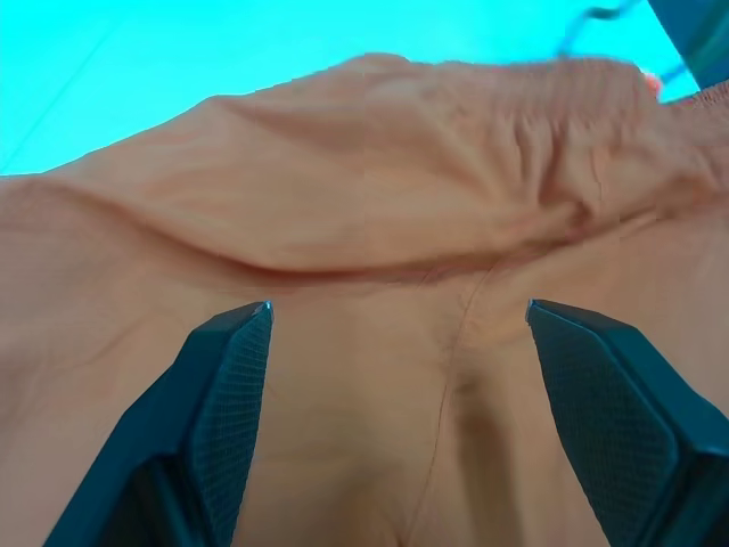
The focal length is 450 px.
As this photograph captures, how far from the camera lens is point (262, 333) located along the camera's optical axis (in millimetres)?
95

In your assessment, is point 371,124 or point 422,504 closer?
point 422,504

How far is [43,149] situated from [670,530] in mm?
277

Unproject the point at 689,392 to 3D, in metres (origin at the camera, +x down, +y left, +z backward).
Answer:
(0.017, -0.046, -0.064)

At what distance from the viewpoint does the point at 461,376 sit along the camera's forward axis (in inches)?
4.94

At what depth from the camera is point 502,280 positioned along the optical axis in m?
0.138

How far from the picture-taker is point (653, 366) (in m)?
0.068

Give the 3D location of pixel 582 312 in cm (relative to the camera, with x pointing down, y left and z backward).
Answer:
(0.7, -4.3, -8.9)

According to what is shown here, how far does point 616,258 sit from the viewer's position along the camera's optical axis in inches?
5.56

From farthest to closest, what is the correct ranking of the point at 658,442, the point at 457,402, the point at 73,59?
the point at 73,59, the point at 457,402, the point at 658,442

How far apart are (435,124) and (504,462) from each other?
101mm

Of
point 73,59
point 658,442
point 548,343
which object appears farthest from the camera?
point 73,59

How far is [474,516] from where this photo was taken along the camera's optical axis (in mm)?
107

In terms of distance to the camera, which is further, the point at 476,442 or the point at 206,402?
the point at 476,442

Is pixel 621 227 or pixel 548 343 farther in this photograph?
pixel 621 227

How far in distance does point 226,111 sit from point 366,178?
0.065 m

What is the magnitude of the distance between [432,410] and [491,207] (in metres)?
0.064

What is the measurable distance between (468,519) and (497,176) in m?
0.097

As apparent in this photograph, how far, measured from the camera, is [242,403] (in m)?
0.079

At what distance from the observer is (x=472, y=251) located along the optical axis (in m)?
0.143

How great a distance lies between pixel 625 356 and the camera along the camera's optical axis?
2.77 inches

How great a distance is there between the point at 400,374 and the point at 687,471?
74mm

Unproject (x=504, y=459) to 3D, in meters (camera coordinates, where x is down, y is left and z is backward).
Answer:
(0.047, -0.035, -0.114)
